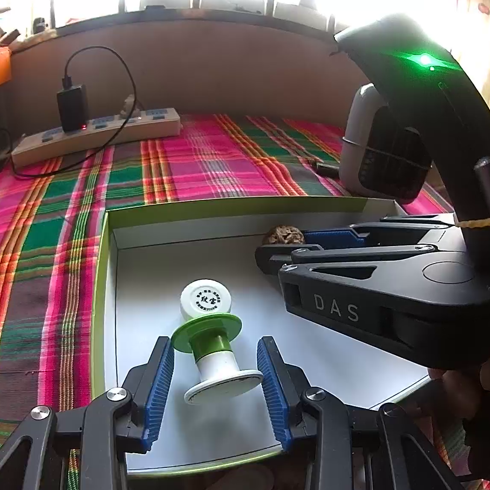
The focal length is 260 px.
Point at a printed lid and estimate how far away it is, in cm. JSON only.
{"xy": [207, 300], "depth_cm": 13.5}
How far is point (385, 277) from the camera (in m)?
0.06
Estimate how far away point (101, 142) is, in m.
0.30
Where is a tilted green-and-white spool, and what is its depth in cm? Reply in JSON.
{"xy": [211, 350], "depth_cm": 10.5}
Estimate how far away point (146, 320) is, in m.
0.15
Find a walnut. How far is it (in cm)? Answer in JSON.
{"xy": [284, 235], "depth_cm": 16.7}
